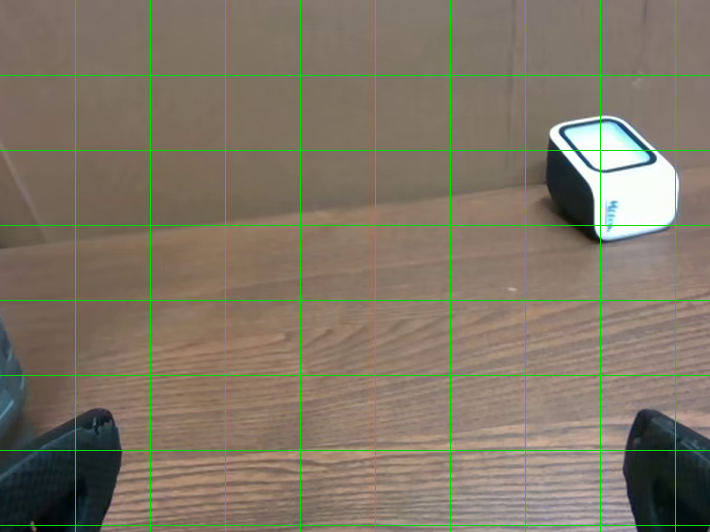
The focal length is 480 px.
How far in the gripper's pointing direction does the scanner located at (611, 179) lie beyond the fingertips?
37.3 centimeters
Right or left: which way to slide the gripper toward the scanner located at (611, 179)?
Right
